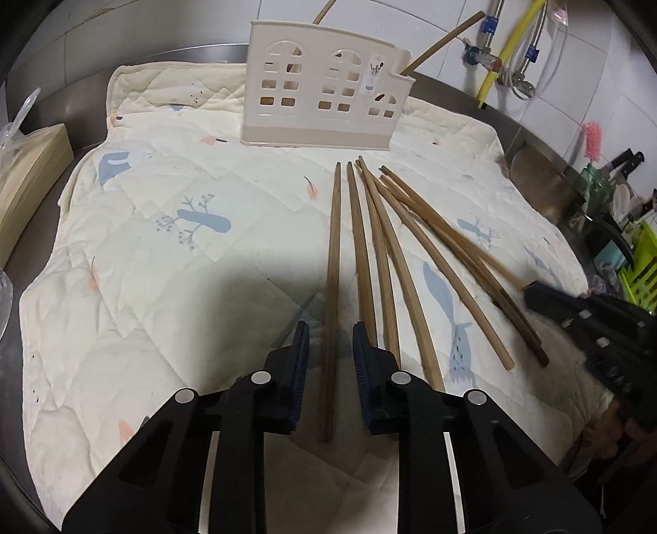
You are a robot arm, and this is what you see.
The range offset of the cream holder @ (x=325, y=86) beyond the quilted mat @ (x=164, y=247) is 0.069 m.
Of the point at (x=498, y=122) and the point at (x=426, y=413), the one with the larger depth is the point at (x=498, y=122).
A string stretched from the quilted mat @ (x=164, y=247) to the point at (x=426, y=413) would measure 0.171 m.
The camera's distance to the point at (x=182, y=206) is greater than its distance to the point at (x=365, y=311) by 0.022 m.
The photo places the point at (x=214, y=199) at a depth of 0.180 m.
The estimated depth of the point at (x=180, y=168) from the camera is 0.198 m.
